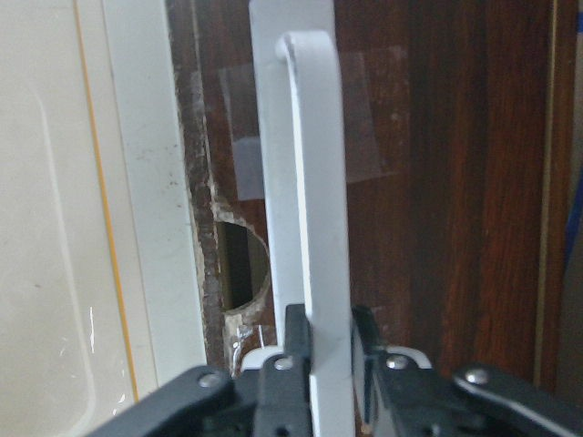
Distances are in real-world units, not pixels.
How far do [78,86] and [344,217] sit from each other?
14.5 centimetres

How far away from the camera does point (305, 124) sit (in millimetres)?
126

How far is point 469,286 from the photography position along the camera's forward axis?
0.238 m

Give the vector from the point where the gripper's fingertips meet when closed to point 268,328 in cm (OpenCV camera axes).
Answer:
(-2.7, 1.9, 6.1)

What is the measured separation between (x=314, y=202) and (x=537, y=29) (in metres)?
0.172

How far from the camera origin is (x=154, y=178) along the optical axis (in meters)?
0.208

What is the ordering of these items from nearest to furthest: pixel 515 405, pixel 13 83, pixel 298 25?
pixel 515 405 < pixel 298 25 < pixel 13 83

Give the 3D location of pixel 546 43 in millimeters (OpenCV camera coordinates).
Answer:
(127, -90, 219)

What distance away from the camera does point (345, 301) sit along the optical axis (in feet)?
0.452

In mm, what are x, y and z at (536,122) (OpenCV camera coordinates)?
(126, -50, 226)

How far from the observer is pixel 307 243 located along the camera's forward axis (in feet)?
0.434

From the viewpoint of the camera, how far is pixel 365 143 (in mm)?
214

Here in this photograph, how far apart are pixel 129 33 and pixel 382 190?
0.465 ft

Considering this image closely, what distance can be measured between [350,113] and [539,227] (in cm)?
12.6

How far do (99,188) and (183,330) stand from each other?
8.4 centimetres

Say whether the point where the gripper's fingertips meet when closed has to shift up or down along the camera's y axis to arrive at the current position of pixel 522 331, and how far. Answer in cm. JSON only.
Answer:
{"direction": "down", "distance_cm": 2.9}

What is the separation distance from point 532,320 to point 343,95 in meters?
0.170

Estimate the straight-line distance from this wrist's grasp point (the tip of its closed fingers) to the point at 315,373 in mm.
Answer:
23

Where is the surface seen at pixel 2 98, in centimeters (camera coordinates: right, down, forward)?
(-13.5, -5.4, 19.3)

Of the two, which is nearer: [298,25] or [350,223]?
[298,25]

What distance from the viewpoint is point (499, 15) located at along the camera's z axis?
8.38 inches

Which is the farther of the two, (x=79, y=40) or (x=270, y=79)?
(x=79, y=40)

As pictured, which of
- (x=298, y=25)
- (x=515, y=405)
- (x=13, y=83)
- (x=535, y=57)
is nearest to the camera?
(x=515, y=405)

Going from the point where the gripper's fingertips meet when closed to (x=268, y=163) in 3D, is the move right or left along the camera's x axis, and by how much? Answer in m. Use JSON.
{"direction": "left", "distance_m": 0.022}

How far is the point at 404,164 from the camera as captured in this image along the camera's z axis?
0.220 metres

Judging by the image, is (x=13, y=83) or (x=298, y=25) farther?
(x=13, y=83)

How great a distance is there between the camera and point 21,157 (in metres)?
0.199
